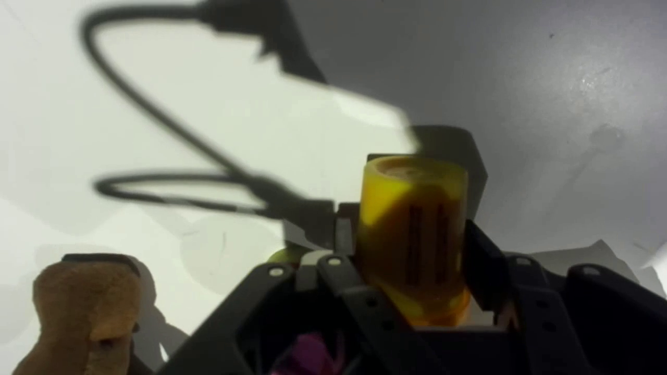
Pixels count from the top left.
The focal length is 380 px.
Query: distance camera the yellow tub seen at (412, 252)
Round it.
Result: About 13 cm
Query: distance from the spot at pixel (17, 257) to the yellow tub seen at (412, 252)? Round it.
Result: About 21 cm
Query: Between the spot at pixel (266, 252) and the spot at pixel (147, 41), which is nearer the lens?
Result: The spot at pixel (147, 41)
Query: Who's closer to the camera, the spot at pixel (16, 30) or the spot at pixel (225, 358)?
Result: The spot at pixel (225, 358)
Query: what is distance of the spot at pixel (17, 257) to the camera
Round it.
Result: About 21 cm
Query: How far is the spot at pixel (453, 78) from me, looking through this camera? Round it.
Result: About 14 cm
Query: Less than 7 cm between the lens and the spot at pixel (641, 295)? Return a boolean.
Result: False
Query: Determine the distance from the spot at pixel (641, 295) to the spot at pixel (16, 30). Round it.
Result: About 23 cm
